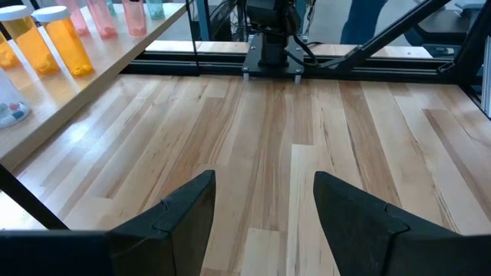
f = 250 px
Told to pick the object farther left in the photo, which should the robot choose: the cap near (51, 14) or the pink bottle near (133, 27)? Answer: the cap
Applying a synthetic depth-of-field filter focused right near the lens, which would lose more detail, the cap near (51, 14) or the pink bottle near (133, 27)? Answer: the pink bottle
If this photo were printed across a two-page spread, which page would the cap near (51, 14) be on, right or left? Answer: left
